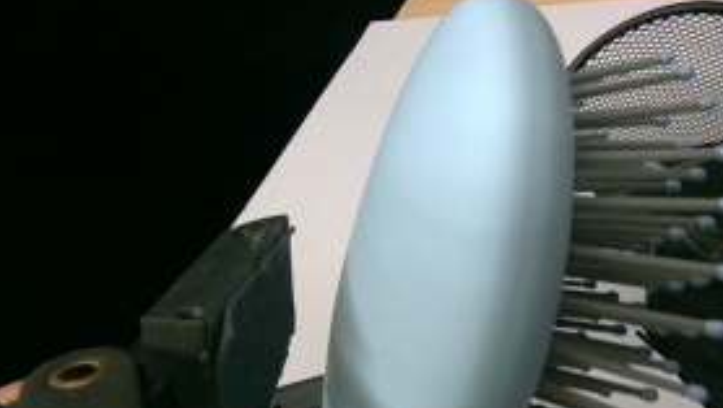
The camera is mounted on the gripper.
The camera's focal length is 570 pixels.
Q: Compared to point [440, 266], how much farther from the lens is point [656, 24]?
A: ~160 mm
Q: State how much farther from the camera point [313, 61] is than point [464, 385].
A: ~1389 mm
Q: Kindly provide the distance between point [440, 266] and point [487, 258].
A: ~7 mm
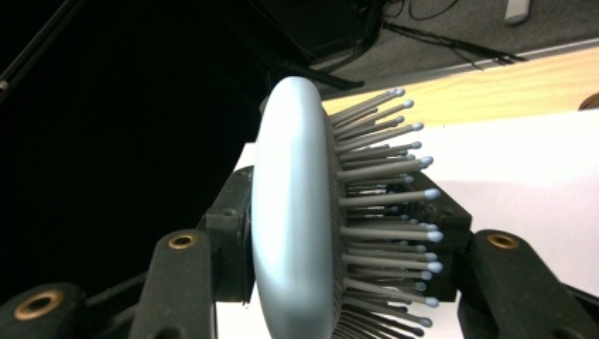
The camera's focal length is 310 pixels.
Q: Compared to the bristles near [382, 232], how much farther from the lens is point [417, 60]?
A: ~1340 mm
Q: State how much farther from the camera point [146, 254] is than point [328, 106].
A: ~627 mm
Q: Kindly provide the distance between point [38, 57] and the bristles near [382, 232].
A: ~1234 mm
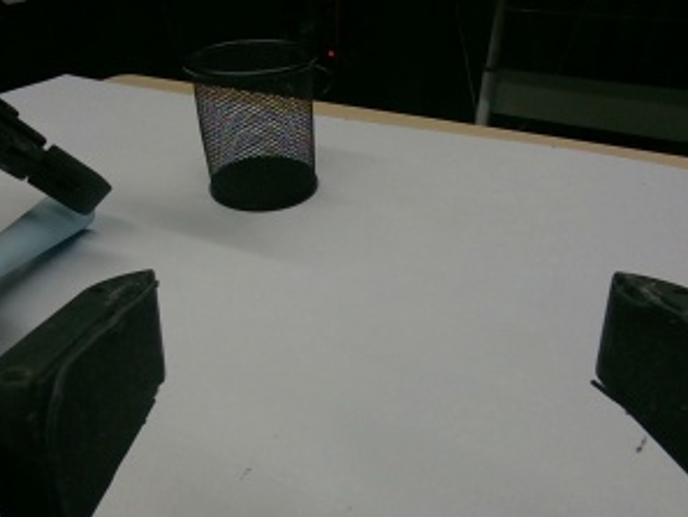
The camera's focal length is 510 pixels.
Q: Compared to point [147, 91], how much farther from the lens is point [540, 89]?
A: ~1031 mm
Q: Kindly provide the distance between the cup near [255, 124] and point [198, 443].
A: ~201 mm
